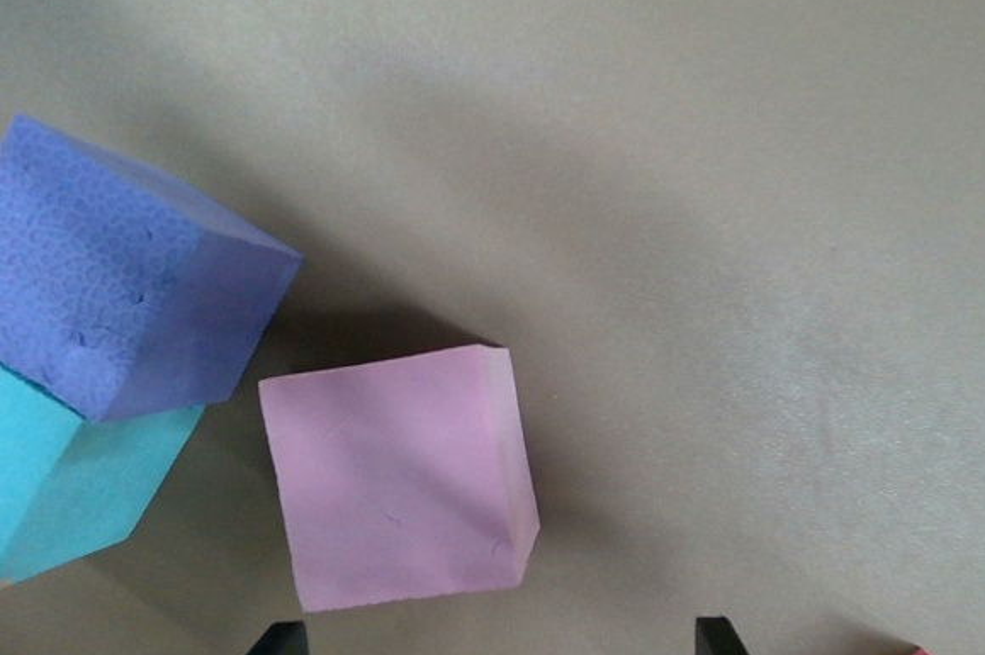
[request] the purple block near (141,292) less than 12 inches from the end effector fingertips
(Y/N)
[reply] Y
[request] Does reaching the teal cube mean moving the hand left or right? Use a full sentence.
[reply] The side of the gripper that the teal cube is on is the left.
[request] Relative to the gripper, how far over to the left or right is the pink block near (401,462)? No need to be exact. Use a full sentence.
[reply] The side-to-side move that centers the gripper on the pink block near (401,462) is 1 inch left.
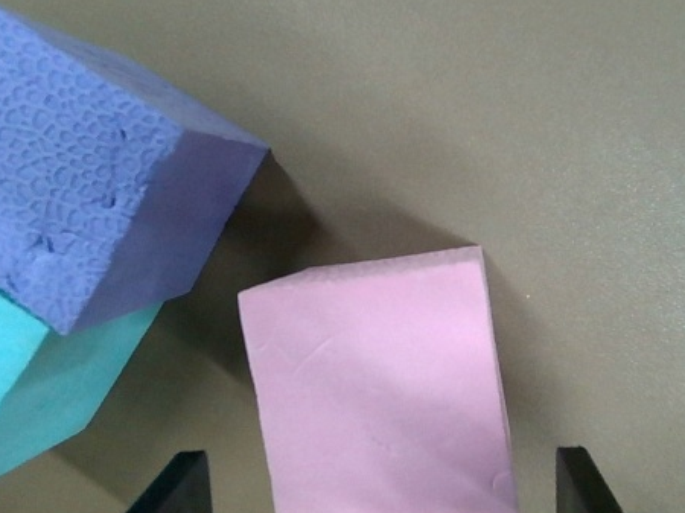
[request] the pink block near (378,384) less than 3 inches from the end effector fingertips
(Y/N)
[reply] Y
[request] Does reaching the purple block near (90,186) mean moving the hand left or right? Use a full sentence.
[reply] The side of the gripper that the purple block near (90,186) is on is the left.
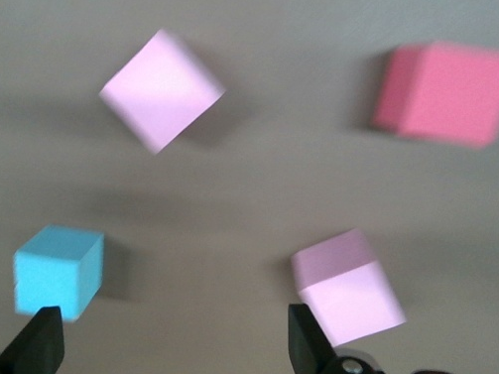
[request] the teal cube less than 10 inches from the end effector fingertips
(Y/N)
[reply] Y
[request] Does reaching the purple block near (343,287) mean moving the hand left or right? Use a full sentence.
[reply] The side of the gripper that the purple block near (343,287) is on is the right.
